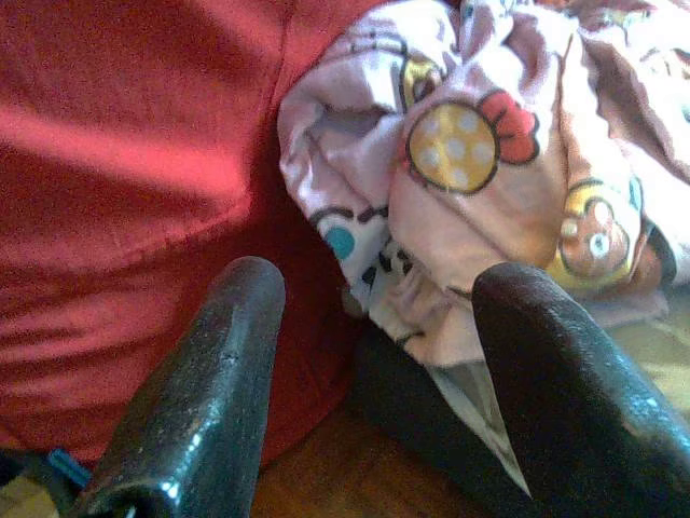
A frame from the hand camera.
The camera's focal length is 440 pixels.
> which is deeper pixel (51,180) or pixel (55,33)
It's pixel (51,180).
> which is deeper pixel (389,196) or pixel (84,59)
It's pixel (389,196).
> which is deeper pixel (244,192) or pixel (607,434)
It's pixel (244,192).
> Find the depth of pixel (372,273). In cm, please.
About 34.5 cm from the camera.
